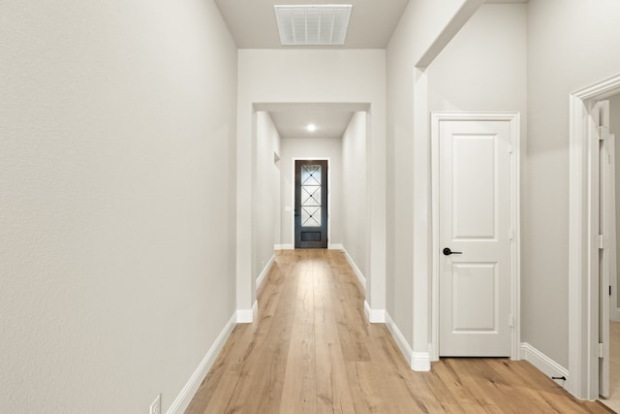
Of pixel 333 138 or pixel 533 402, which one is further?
pixel 333 138

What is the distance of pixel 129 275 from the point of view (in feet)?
4.42

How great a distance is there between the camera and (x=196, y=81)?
214 cm

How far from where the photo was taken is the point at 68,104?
101 cm

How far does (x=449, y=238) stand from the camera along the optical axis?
2.65 m

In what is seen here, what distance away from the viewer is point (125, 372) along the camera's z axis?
1321 millimetres

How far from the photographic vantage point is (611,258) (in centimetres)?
342

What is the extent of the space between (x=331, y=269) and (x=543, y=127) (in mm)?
4210

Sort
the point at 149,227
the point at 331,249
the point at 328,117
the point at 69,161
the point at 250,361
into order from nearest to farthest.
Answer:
1. the point at 69,161
2. the point at 149,227
3. the point at 250,361
4. the point at 328,117
5. the point at 331,249

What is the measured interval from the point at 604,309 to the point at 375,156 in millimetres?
2168

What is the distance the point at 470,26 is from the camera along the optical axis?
2.65m

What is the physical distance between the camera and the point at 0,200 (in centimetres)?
80

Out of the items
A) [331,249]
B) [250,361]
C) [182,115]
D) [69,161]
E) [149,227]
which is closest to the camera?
[69,161]

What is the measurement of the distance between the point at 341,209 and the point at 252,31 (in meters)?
5.66

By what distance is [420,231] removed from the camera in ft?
8.01

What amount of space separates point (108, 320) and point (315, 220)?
7.22m

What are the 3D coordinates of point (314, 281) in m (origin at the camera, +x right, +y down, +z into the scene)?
(0.07, 1.19, 5.02)

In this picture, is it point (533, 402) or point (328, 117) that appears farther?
point (328, 117)

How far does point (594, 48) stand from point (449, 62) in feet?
3.07

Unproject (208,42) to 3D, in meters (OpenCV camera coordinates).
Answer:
(-0.77, -1.26, 2.40)

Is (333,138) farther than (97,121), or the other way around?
(333,138)

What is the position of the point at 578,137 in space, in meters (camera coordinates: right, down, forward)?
(1.81, -0.47, 2.11)

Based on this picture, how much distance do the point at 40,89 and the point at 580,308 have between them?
9.94ft
